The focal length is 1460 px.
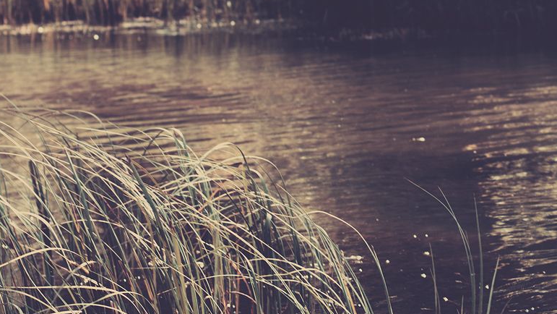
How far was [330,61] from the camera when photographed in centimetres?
1340

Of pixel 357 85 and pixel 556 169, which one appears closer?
pixel 556 169

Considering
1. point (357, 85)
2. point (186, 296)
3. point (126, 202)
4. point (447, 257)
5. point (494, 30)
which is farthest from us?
point (494, 30)

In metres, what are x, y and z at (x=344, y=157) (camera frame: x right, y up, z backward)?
(0.38, 0.00, -8.27)

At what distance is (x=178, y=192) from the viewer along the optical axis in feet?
15.5

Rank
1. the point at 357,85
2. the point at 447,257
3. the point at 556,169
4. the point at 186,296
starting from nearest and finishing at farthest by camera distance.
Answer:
the point at 186,296 < the point at 447,257 < the point at 556,169 < the point at 357,85

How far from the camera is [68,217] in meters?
5.03

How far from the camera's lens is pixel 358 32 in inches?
632

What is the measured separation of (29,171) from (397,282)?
1.44 metres

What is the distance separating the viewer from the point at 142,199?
4.35 metres

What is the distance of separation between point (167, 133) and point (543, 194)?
111 inches

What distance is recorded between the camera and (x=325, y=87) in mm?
11502

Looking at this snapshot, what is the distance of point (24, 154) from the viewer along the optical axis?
4900 millimetres

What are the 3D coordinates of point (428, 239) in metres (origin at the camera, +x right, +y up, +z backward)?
(0.65, -0.35, -6.24)

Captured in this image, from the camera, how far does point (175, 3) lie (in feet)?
59.7

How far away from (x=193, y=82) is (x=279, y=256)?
7.39 meters

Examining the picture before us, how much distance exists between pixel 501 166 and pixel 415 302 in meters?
2.72

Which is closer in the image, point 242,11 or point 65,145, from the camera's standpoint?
point 65,145

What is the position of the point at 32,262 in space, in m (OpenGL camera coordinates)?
(-0.78, -0.33, -4.67)

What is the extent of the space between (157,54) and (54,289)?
10395 millimetres

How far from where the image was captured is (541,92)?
10.7m

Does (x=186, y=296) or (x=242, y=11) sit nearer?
(x=186, y=296)

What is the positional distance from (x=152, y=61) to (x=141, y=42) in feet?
7.12
